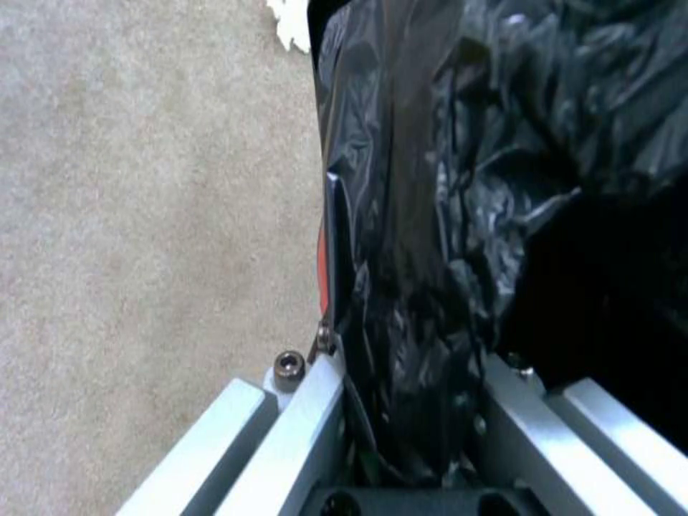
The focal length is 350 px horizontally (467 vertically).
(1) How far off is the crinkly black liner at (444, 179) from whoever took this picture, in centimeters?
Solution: 6 centimeters.
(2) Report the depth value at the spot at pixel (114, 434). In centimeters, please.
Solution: Close to 34 centimeters.
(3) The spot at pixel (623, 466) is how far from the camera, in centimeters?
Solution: Close to 7 centimeters.
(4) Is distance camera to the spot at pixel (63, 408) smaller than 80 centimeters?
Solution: yep
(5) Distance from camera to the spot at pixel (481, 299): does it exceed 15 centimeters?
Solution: nope
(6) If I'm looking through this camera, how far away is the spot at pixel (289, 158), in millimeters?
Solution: Looks like 506 millimeters.
